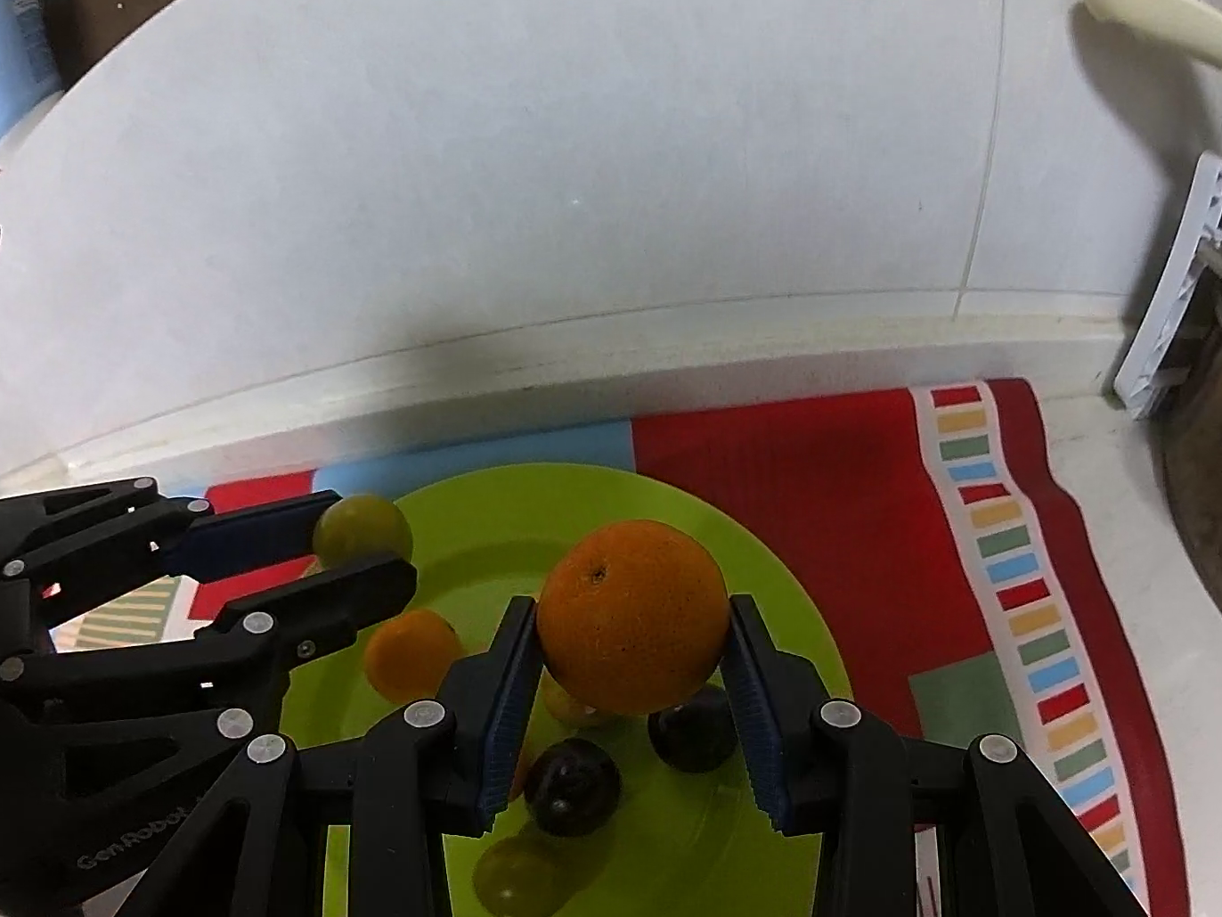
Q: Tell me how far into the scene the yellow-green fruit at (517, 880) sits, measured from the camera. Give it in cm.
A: 11.2 cm.
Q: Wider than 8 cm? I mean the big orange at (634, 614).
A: No.
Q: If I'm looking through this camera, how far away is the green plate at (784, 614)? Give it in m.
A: 0.167 m.
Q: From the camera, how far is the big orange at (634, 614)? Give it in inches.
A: Roughly 3.9 in.
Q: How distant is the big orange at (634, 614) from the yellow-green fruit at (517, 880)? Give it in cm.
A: About 8.9 cm apart.
